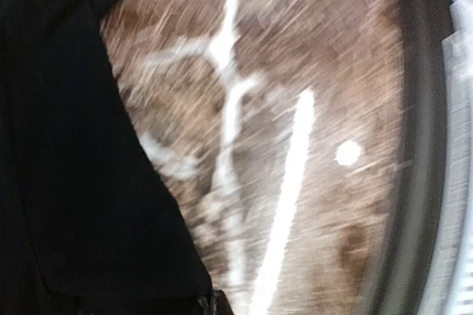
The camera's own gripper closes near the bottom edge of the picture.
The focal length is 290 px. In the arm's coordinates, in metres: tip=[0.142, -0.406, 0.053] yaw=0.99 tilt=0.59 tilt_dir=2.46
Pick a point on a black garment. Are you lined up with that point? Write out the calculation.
Black garment: pixel (60, 218)
Where the gripper would land: (204, 275)
Offset right in the picture ≈ -0.070 m
Offset up in the picture ≈ 0.026 m
Picture right, in the arm's axes = (cos(yaw), sin(yaw)) = (cos(0.99), sin(0.99)) = (0.549, 0.836)
Picture up, in the arm's axes = (-sin(yaw), cos(yaw)) = (-0.836, 0.549)
Move = offset right * picture right + offset up * picture up = -0.070 * (0.549, 0.836) + 0.026 * (-0.836, 0.549) = (-0.060, -0.044) m
New position = tip + move = (0.142, -0.406) + (-0.060, -0.044) = (0.082, -0.450) m
Distance to move = sqrt((-0.060)^2 + (-0.044)^2) = 0.074 m
Lined up (within 0.02 m)? 0.074 >= 0.02, so no
